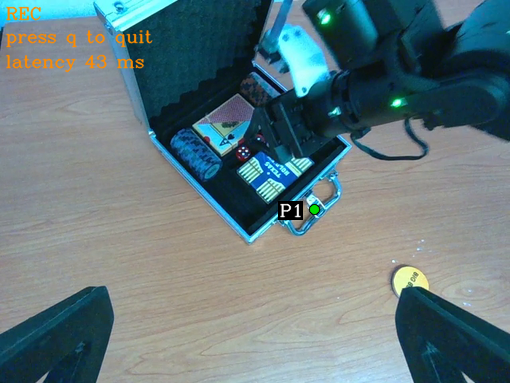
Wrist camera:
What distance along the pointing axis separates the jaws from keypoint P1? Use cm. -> 31.5 centimetres
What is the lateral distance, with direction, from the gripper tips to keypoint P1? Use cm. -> right by 8.4 centimetres
